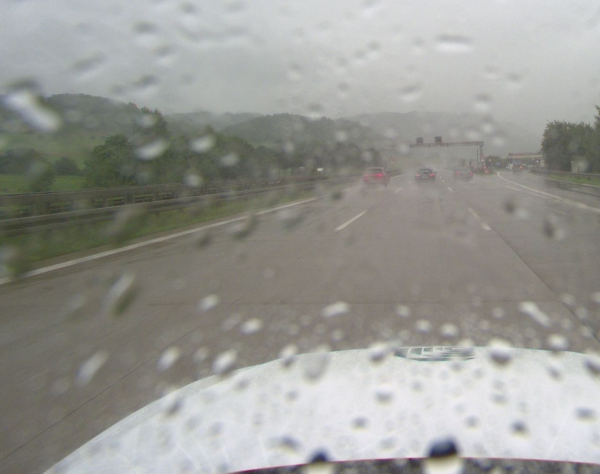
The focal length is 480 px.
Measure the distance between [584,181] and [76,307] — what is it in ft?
123

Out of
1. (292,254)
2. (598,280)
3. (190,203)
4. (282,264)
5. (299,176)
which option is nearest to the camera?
(598,280)

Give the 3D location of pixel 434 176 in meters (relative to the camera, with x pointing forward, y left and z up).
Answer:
(36.58, -10.58, 4.54)

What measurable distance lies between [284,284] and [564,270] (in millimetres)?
4078

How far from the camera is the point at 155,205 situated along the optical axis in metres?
16.5

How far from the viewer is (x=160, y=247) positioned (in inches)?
485

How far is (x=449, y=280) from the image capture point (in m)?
6.42

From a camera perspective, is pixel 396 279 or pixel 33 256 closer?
pixel 396 279

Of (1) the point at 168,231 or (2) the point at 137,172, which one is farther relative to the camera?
(2) the point at 137,172

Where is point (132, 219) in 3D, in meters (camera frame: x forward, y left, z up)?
(13.86, 3.99, 0.54)

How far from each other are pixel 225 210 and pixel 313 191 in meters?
13.8

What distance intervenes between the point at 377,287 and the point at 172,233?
348 inches

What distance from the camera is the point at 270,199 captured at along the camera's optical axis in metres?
23.9

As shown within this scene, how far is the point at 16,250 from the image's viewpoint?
10.6 meters

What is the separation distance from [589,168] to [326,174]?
33.6 metres

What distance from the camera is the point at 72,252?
11.2m

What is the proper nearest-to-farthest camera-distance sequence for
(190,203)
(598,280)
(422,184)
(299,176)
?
(598,280) → (190,203) → (299,176) → (422,184)

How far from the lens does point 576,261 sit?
7.04 metres

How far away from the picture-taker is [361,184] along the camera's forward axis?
36093mm

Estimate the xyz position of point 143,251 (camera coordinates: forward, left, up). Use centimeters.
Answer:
(1176, 313, -21)

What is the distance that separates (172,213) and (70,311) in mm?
9244

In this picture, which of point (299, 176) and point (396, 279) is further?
point (299, 176)

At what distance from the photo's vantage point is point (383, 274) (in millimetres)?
7116
